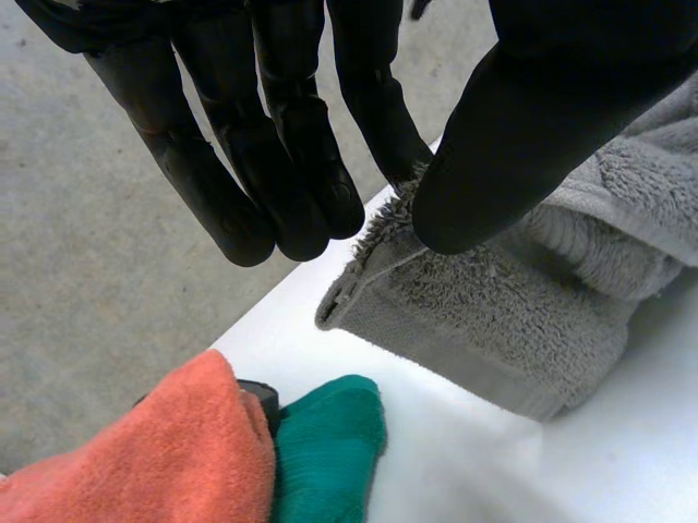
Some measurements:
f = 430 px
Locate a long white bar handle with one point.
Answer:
There isn't a long white bar handle in this view.
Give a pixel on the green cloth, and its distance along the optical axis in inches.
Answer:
column 328, row 441, 12.4 inches
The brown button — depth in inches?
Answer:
I can't find the brown button in this picture.
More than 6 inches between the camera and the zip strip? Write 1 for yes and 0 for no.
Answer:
I don't see any zip strip in this image.
